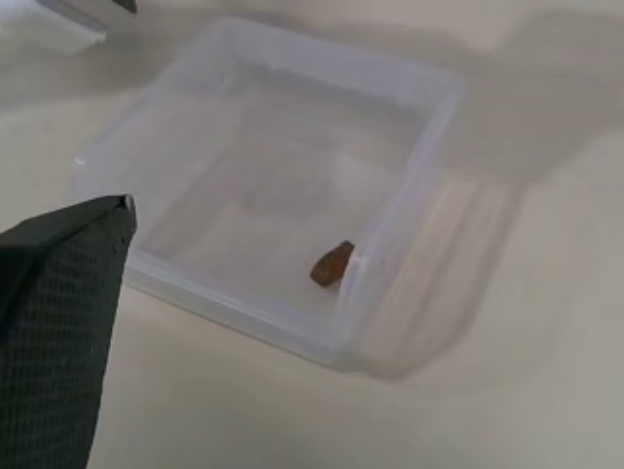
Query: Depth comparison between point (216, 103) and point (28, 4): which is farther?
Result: Point (216, 103) sits farther back.
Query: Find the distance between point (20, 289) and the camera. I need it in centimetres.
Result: Roughly 7.2 cm.
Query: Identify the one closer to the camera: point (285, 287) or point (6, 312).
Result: Should be point (6, 312).
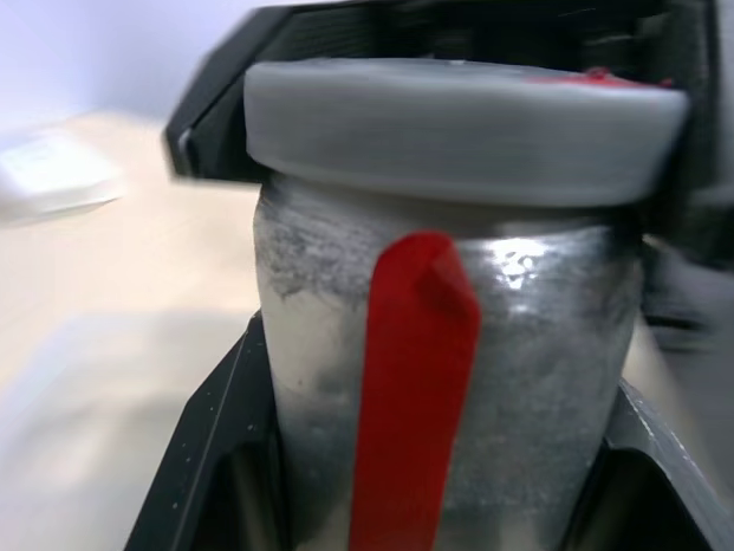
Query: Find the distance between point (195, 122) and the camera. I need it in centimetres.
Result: Roughly 5.8 cm.
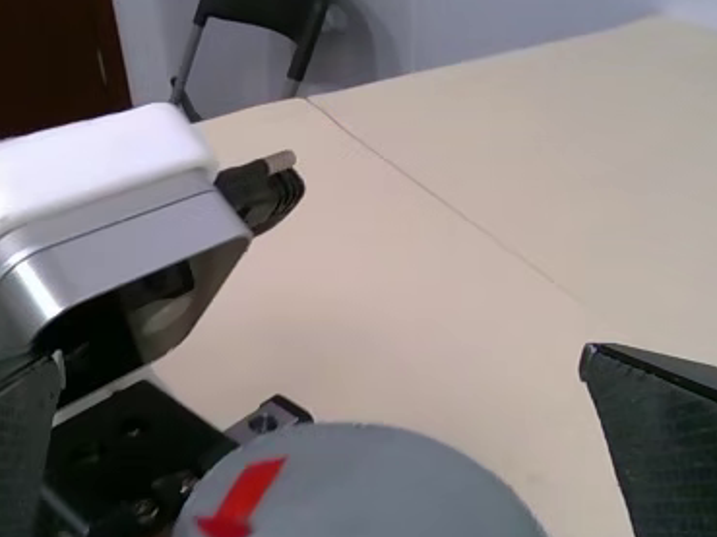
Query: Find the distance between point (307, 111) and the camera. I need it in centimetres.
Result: Roughly 66.7 cm.
